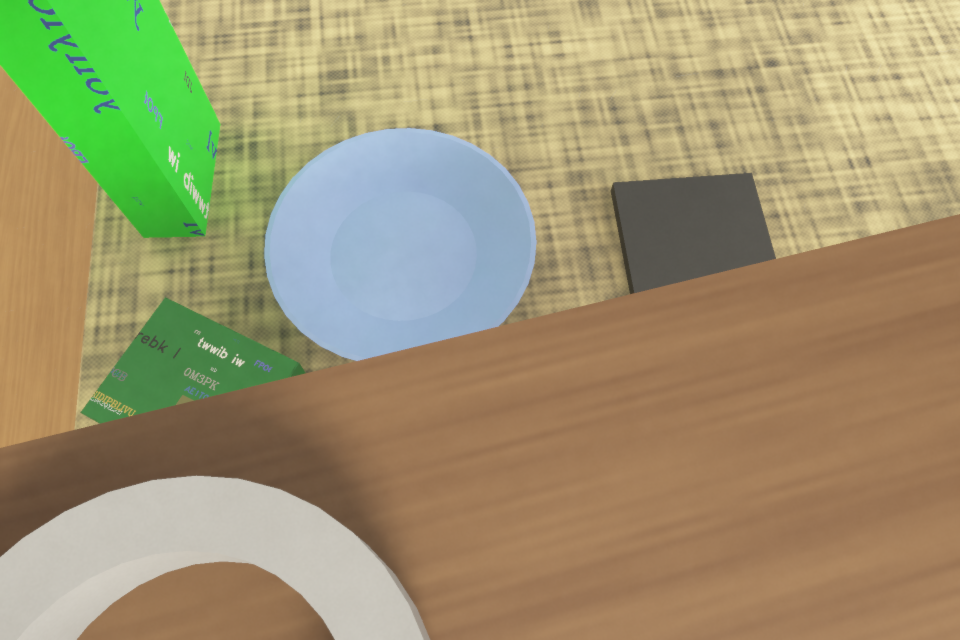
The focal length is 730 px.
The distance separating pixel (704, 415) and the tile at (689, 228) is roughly 27.2 cm.
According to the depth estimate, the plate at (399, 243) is 44.0 cm from the camera.
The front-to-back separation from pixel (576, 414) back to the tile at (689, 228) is 25.2 cm.
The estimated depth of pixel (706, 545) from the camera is 17.6 cm.
